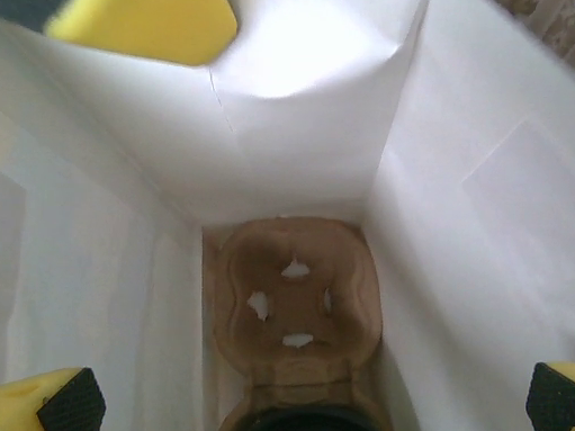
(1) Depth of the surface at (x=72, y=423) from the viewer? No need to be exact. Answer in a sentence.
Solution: From the look of it, the surface at (x=72, y=423) is 85 mm from the camera.
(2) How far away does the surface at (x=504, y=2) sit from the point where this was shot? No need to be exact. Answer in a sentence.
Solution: In camera coordinates, the surface at (x=504, y=2) has a depth of 446 mm.
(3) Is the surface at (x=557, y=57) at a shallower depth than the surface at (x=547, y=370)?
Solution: no
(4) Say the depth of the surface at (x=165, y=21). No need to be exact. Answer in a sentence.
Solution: In camera coordinates, the surface at (x=165, y=21) has a depth of 93 mm.
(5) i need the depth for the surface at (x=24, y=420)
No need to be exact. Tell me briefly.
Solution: The surface at (x=24, y=420) is at a depth of 72 mm.
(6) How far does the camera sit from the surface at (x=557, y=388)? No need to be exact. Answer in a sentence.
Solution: The surface at (x=557, y=388) lies at roughly 82 mm from the camera.
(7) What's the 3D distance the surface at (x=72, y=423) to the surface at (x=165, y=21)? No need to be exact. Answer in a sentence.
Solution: The real-world distance between the surface at (x=72, y=423) and the surface at (x=165, y=21) is approximately 82 mm.
